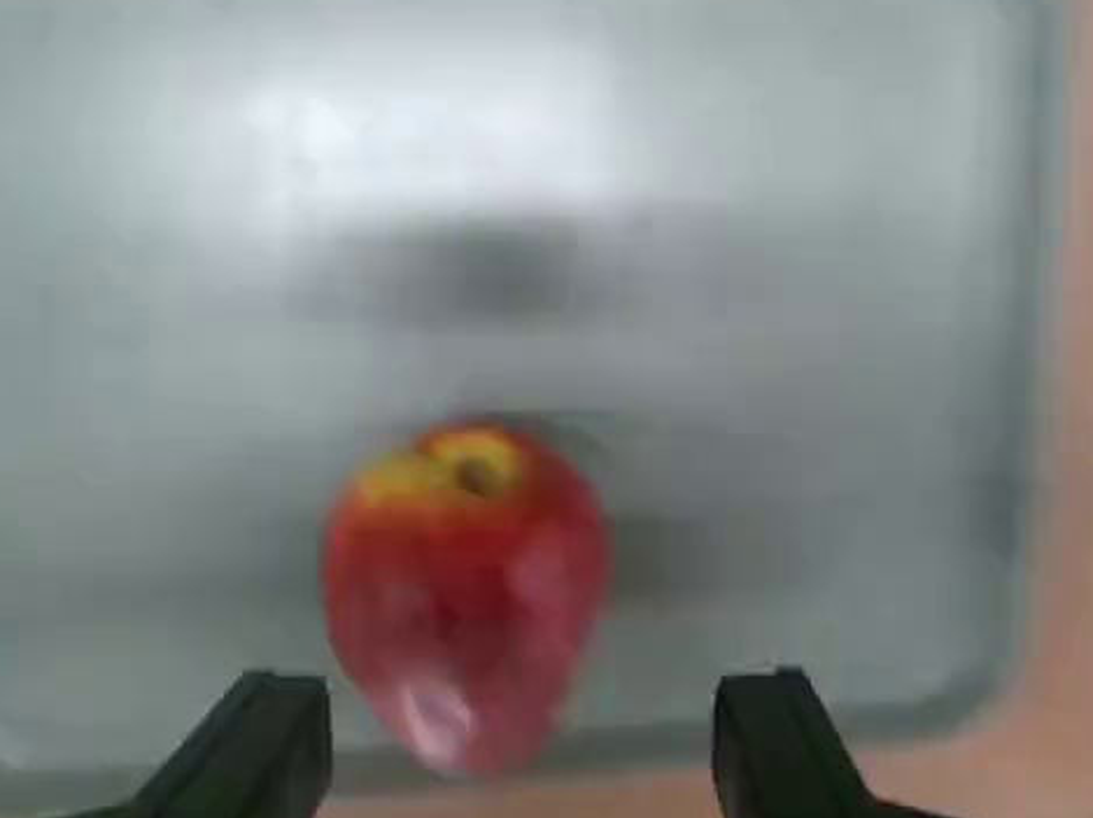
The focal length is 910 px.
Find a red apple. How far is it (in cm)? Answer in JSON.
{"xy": [467, 593], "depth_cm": 20.6}
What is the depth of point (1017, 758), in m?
0.314
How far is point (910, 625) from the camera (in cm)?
29.7
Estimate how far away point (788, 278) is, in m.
0.267
